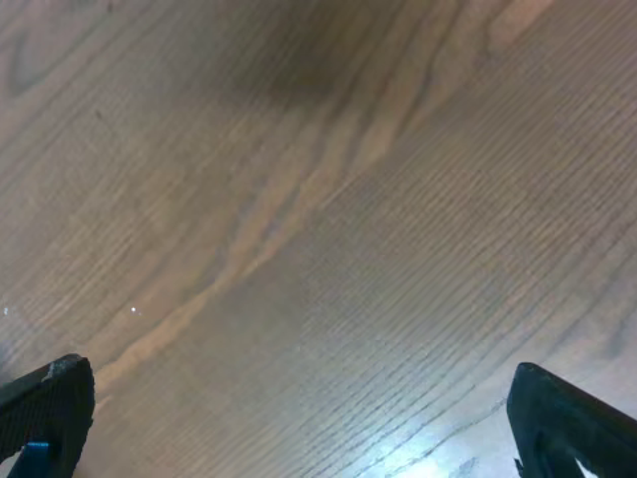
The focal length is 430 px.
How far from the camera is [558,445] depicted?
81 mm

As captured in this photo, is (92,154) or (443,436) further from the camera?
(92,154)

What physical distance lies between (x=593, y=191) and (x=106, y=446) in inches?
15.12

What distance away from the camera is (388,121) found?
28.5cm

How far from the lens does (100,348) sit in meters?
0.329

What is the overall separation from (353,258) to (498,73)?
14.6 cm

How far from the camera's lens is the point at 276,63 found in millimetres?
302

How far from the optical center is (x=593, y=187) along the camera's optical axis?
260 millimetres

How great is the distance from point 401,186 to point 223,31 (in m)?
0.173

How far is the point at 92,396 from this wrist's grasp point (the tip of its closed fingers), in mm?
47

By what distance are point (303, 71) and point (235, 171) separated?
0.085m

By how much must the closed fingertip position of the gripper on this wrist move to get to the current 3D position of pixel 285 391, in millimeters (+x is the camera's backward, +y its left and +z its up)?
(-202, 18, -71)

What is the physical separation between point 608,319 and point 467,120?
5.66 inches

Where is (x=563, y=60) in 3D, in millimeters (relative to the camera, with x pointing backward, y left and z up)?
(-264, -147, 107)

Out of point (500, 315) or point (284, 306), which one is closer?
point (500, 315)

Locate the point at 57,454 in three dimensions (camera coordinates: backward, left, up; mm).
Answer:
(-83, 52, -43)

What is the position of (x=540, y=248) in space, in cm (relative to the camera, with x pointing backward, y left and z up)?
(-26.6, -13.4, -0.6)

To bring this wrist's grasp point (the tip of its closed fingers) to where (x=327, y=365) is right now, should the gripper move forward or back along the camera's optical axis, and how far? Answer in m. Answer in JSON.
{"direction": "forward", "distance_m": 0.197}

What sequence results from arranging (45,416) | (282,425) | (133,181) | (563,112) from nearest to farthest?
1. (45,416)
2. (563,112)
3. (282,425)
4. (133,181)

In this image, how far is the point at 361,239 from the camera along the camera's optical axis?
0.944ft

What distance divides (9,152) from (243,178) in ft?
0.708

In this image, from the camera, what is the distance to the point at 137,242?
1.060 feet

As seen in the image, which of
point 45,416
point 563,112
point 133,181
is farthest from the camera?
point 133,181

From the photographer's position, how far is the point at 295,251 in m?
0.297

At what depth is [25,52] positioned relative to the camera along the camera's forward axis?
1.141 ft

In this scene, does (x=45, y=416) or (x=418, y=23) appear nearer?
(x=45, y=416)

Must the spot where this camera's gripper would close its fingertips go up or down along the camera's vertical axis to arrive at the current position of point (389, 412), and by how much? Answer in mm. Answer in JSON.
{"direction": "down", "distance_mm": 78}
